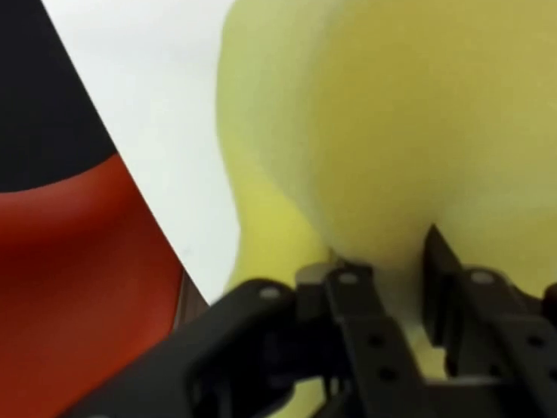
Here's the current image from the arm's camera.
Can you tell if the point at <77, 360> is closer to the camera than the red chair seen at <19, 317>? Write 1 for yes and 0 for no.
1
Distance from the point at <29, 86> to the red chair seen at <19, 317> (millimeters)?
269
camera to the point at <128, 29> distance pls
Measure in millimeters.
321
